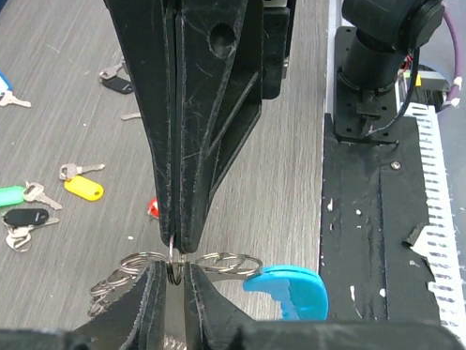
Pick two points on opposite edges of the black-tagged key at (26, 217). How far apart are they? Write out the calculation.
True size: about 5.0 cm
Edges: (3, 217), (49, 217)
Apparent size = 49 - 3 = 46 px
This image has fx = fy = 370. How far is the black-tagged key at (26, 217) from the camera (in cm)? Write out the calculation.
Depth = focal length * true size / apparent size = 370 * 5.0 / 46 = 40.2 cm
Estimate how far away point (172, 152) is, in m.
0.13
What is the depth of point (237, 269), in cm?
16.5
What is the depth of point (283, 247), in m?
0.37
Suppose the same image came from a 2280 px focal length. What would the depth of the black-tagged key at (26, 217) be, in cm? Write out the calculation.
Depth = focal length * true size / apparent size = 2280 * 5.0 / 46 = 247.8 cm
